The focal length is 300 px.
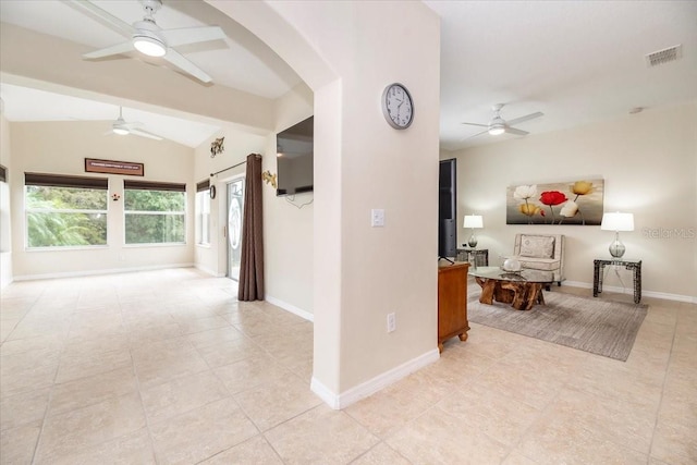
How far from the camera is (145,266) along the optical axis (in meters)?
6.92

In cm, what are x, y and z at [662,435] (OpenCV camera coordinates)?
(163, 105, 158)

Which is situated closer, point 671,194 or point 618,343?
point 618,343

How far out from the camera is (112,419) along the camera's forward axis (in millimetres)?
1723

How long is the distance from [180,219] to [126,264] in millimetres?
1480

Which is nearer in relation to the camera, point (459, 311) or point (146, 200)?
point (459, 311)

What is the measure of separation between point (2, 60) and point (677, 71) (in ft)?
21.0

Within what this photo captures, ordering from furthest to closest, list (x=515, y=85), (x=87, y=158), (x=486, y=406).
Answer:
1. (x=87, y=158)
2. (x=515, y=85)
3. (x=486, y=406)

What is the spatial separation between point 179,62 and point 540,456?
11.5ft

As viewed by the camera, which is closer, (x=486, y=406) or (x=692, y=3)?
(x=486, y=406)

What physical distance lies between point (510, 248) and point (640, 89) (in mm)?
3095

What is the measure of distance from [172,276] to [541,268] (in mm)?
6954

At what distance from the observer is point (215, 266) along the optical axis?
247 inches

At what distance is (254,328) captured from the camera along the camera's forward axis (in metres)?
3.23

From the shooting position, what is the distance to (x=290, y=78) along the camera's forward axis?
344 centimetres

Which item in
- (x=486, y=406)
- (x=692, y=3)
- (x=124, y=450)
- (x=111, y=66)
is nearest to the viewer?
(x=124, y=450)

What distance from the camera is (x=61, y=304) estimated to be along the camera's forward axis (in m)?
4.12

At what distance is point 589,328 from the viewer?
312 centimetres

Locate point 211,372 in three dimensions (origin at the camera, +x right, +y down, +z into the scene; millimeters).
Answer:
(-1022, 1050, 2266)

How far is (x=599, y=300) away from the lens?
427 cm

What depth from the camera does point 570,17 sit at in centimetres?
243

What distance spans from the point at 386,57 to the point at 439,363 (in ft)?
7.41

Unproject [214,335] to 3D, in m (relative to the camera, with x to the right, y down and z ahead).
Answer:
(-1.34, 1.03, 3.01)
